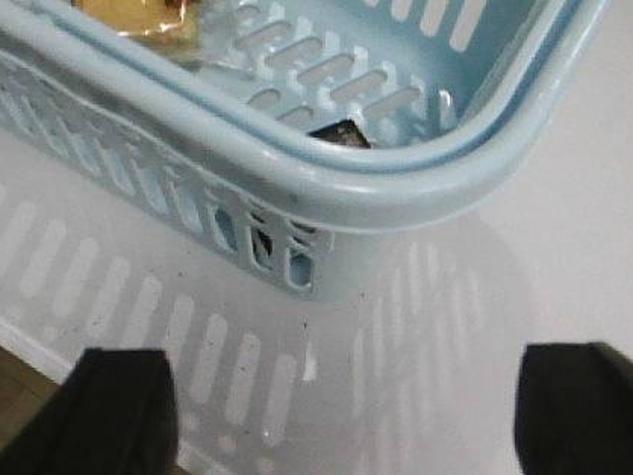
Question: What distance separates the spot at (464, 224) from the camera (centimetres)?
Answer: approximately 40.0 cm

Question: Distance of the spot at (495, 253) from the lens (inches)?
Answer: approximately 15.6 in

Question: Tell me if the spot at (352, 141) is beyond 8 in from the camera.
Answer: yes

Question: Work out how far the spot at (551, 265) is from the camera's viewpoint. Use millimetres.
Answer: approximately 395 mm

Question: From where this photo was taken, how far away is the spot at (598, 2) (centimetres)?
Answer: approximately 22.5 cm

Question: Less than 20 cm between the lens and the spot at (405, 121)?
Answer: no

